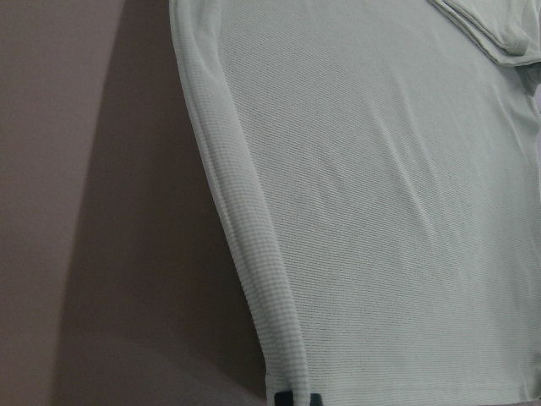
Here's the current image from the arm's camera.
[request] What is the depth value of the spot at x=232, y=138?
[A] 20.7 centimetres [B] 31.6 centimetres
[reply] [A]
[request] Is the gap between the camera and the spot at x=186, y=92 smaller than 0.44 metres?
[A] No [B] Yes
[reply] [B]
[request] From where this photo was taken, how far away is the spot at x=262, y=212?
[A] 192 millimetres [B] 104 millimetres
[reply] [A]
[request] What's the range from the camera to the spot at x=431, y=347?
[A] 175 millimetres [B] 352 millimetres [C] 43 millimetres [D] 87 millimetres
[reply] [B]
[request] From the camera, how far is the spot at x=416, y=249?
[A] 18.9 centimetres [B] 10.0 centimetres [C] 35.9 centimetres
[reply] [C]
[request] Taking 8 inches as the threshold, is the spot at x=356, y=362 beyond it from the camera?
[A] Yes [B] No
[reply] [A]
